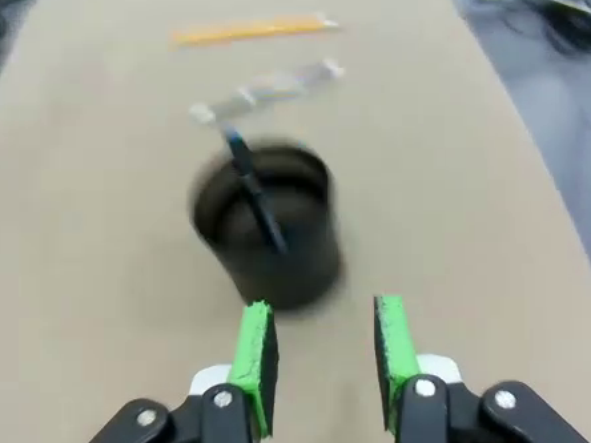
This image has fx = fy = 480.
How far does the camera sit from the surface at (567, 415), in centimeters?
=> 26.5 centimeters
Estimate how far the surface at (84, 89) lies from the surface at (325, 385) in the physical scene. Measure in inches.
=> 16.7 inches
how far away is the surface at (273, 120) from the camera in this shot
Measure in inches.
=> 17.0 inches
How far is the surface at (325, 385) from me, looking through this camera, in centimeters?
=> 30.6 centimeters
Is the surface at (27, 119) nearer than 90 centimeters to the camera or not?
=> yes
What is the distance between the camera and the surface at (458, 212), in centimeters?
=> 35.5 centimeters
